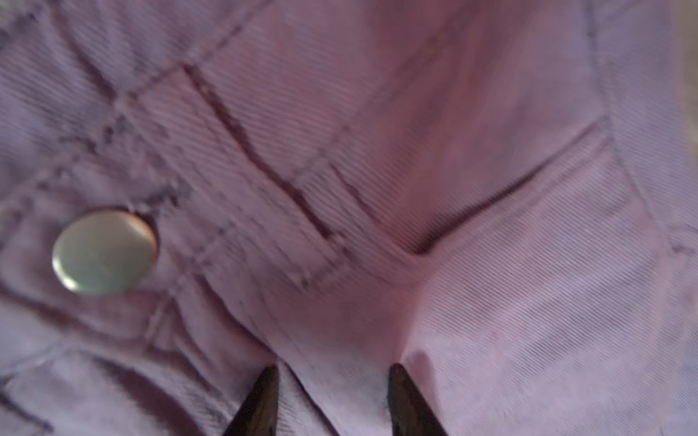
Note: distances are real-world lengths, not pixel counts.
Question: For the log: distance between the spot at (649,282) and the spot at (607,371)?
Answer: 1.7 inches

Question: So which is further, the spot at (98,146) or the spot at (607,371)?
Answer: the spot at (607,371)

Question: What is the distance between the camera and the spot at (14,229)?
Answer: 2.8 inches

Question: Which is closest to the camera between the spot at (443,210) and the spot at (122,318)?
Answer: the spot at (122,318)

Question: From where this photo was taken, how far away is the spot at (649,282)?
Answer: 5.6 inches

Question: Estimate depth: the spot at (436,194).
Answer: 4.2 inches

